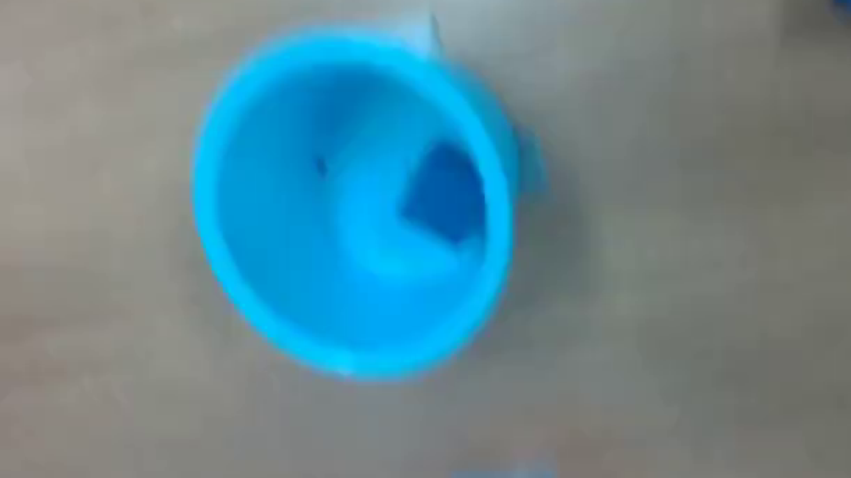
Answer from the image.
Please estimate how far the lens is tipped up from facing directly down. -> About 22°.
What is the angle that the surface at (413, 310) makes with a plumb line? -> About 3°.
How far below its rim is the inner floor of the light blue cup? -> About 70 mm.
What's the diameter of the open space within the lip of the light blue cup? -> About 95 mm.
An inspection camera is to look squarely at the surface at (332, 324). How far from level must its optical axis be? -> About 2°.
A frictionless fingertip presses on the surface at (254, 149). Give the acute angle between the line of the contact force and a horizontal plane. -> About 4°.
